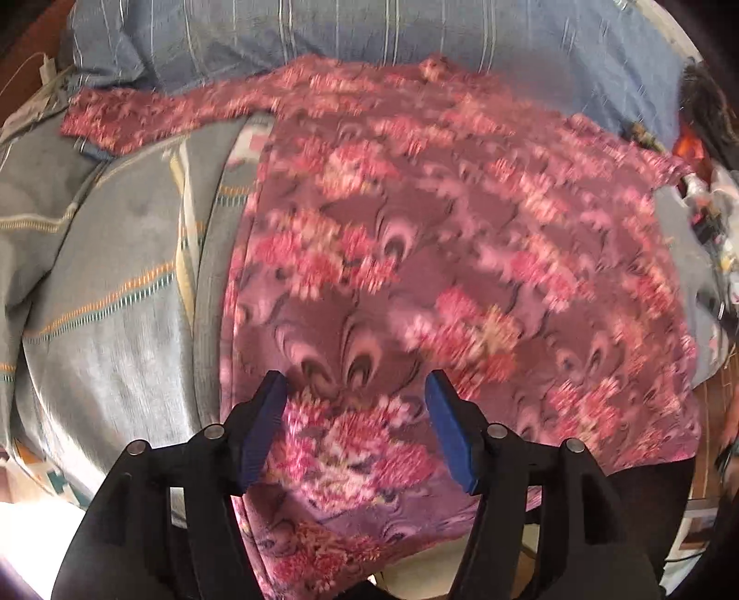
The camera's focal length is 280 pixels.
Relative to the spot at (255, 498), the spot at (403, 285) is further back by 39 mm.
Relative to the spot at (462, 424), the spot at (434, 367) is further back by 43 mm.
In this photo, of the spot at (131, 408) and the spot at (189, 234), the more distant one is the spot at (189, 234).
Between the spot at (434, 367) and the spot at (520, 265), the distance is 81 mm.
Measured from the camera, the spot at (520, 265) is 145 mm away.
